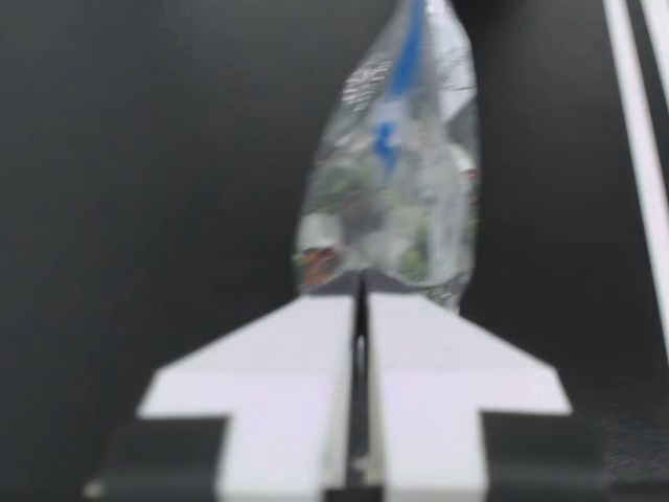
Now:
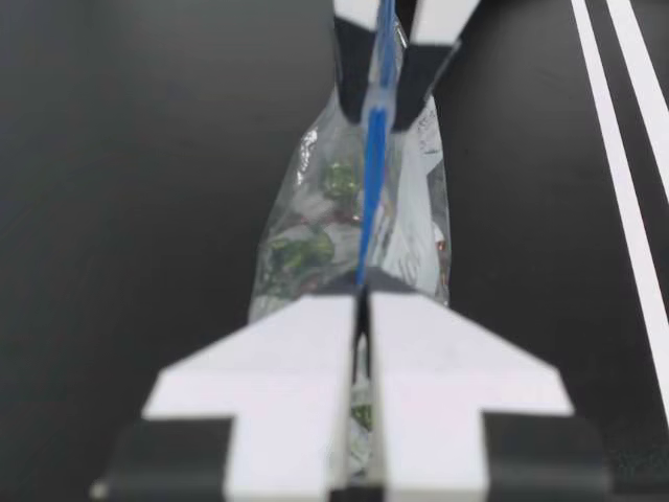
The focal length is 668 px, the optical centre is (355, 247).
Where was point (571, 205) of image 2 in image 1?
[585, 143]
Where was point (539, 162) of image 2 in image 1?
[557, 106]
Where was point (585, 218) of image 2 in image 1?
[598, 154]
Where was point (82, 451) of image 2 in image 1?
[165, 342]
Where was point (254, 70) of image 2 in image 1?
[296, 29]
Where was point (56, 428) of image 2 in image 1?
[143, 324]
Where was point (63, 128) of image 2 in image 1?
[131, 82]
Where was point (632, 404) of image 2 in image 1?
[636, 309]
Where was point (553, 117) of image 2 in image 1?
[570, 66]
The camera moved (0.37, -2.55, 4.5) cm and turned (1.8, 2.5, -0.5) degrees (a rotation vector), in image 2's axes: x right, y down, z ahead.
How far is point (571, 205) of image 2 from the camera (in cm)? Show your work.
Same point in image 1: (585, 143)
Lens distortion: small
With the camera's turn undone = (585, 143) rotated by (-1.8, -2.5, 0.5) degrees = (553, 168)
Disparity in y = 168 − 205 = -37 px
Pixels from centre = 168 − 247 = -79 px
Depth = (focal length × move down − pixels from centre × move ahead) ÷ disparity = (668 × (-2.55) − (-79) × 4.5) ÷ (-37) = (-1703.4 − (-355.5)) ÷ (-37) = -1347.9 ÷ (-37) = 36.4 cm
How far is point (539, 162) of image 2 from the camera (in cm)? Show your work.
Same point in image 1: (557, 106)
Lens distortion: small
With the camera's turn undone = (557, 106) rotated by (-1.8, -2.5, 0.5) degrees = (526, 131)
Disparity in y = 131 − 162 = -31 px
Pixels from centre = 131 − 247 = -116 px
Depth = (focal length × move down − pixels from centre × move ahead) ÷ disparity = (668 × (-2.55) − (-116) × 4.5) ÷ (-31) = (-1703.4 − (-522)) ÷ (-31) = -1181.4 ÷ (-31) = 38.1 cm
